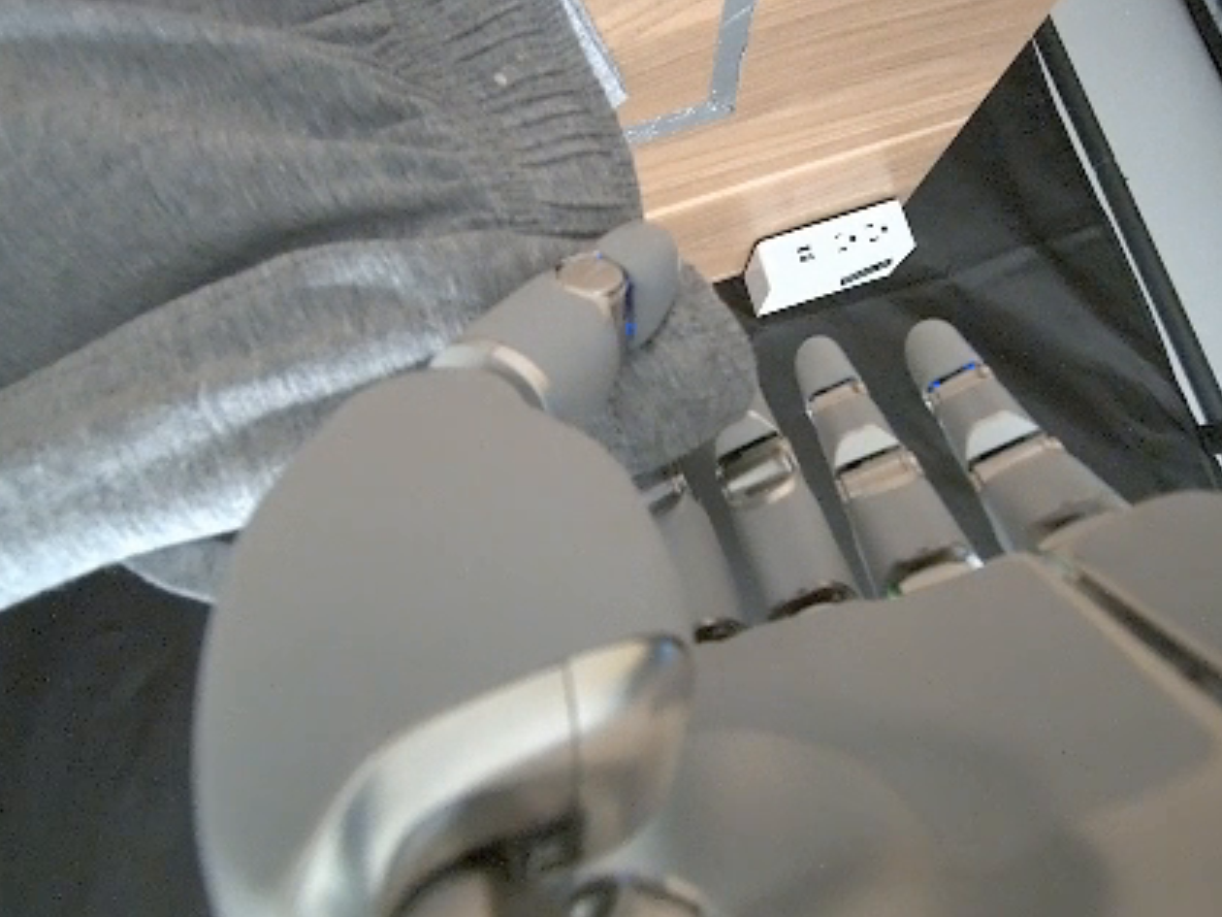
<question>Check the length of the power strip. [centimetres] No need to be exact.</question>
<answer>15 centimeters or so.</answer>
<question>What's the grasp width for the power strip in centimetres? No need to be exact.</question>
<answer>Approximately 7 centimeters.</answer>
<question>Which of these two is further from the camera: the table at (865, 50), the shorts?</question>
<answer>That's the table.</answer>
